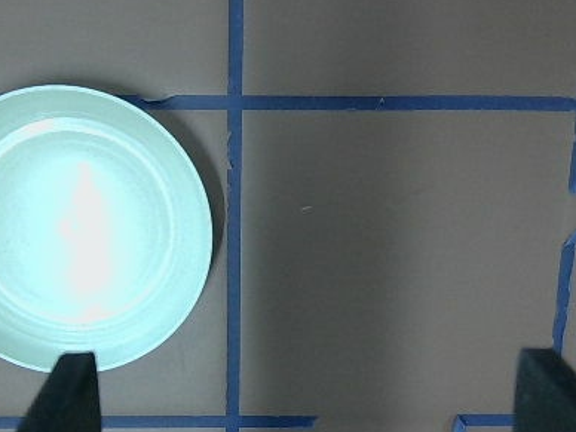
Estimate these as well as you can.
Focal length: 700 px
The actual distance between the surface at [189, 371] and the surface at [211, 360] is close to 2 cm.
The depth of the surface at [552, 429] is 13 cm.
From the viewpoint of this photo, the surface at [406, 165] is 48 cm away.
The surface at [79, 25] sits 45 cm from the camera.
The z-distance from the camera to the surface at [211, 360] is 50 cm.
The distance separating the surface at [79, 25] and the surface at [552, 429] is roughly 40 cm.
